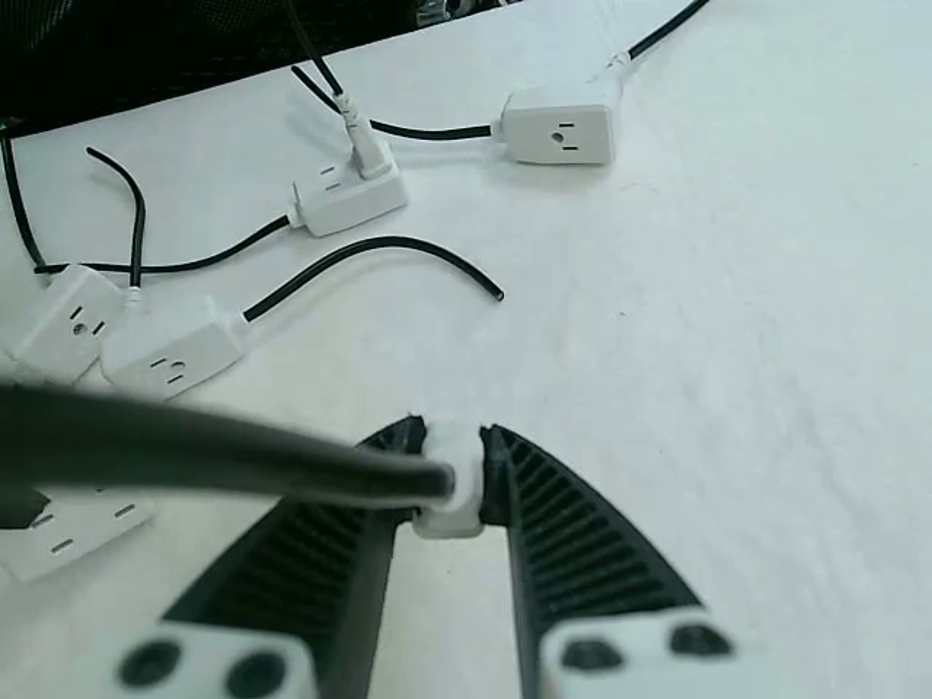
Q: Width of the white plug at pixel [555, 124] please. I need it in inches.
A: Roughly 1.2 in.
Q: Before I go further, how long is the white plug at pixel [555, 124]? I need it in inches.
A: It measures roughly 1.9 in.
